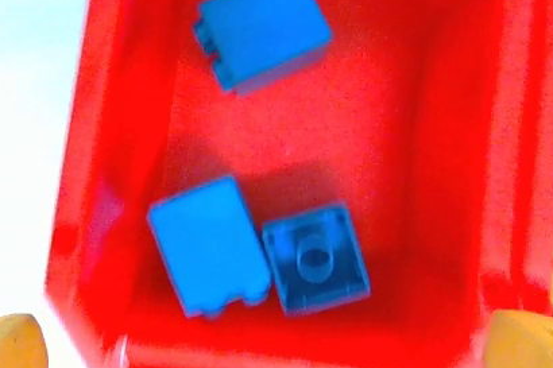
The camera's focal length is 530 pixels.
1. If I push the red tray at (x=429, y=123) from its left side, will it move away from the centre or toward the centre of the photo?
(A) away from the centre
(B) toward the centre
(A)
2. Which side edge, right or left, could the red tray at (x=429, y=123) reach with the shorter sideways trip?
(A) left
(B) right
(B)
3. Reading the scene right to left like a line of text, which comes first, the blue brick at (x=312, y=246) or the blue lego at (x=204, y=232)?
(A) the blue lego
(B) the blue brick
(B)
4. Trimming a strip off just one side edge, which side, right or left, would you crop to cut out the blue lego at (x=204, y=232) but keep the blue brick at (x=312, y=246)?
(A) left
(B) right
(A)
